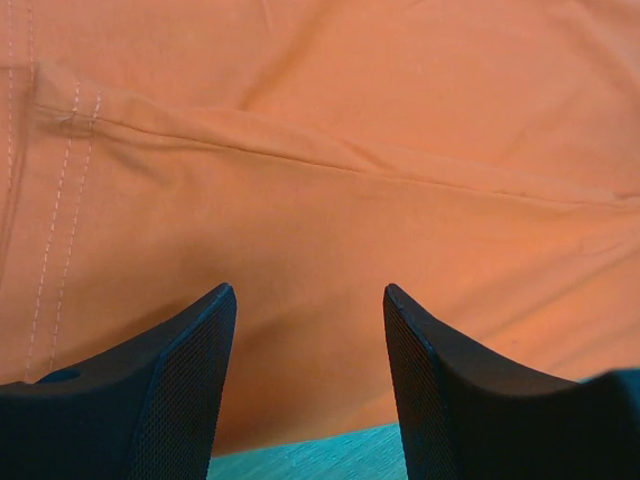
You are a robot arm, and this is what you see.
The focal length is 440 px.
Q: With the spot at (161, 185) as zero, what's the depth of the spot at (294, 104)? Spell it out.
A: three centimetres
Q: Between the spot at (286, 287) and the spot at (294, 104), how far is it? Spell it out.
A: eight centimetres
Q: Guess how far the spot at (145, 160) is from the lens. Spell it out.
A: sixteen centimetres
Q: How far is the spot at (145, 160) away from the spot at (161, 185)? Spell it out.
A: one centimetre
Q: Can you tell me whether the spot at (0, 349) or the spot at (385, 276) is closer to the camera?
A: the spot at (0, 349)
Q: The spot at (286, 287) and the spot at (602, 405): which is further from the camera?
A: the spot at (286, 287)
